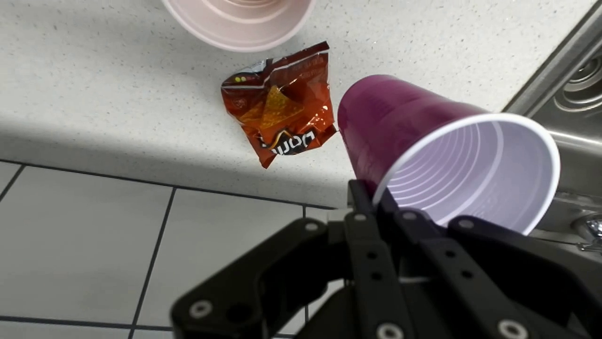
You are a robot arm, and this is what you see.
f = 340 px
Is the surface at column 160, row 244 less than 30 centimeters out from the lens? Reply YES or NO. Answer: NO.
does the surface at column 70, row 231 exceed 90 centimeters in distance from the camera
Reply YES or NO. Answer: NO.
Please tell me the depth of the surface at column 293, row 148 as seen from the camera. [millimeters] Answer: 384 millimeters.
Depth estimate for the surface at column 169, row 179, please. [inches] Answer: 20.0 inches.
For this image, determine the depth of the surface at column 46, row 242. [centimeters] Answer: 41.7 centimeters.
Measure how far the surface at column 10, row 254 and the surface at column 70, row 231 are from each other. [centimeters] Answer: 6.1 centimeters.
